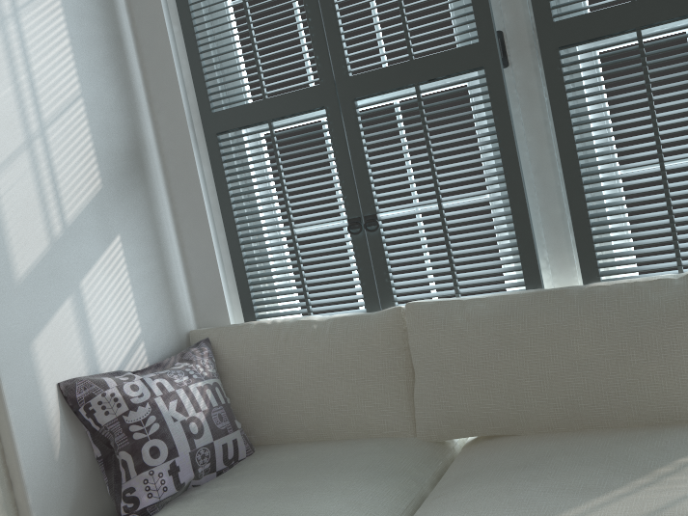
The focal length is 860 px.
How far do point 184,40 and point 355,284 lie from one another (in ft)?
2.78

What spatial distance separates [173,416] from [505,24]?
1262 mm

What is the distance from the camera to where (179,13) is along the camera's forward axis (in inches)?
94.4

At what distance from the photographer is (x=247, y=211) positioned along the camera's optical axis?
8.21 ft

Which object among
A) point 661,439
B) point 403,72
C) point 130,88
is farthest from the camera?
point 130,88

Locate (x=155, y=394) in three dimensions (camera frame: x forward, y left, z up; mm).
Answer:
(2113, 469, -342)

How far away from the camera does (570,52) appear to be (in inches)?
81.9

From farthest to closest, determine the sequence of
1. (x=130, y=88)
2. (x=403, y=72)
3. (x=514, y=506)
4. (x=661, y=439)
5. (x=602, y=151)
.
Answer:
1. (x=130, y=88)
2. (x=403, y=72)
3. (x=602, y=151)
4. (x=661, y=439)
5. (x=514, y=506)

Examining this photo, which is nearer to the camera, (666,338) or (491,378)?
(666,338)

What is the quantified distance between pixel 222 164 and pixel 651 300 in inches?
46.8

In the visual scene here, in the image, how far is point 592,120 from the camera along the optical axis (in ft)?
6.65

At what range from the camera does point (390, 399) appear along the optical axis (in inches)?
87.0

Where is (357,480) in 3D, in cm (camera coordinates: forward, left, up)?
(195, -3, -50)

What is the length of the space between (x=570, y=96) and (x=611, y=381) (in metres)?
0.66

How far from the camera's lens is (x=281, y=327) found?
2.38 metres

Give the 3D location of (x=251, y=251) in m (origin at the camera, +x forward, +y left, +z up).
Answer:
(2.51, 0.27, 0.02)

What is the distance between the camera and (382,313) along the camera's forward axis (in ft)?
7.41

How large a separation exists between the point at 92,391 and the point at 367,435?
2.32 ft

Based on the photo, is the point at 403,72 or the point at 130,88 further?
the point at 130,88

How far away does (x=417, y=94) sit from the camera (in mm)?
2170

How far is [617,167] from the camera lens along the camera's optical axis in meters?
2.03

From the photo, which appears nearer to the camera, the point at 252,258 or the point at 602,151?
the point at 602,151

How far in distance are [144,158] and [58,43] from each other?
0.41 meters
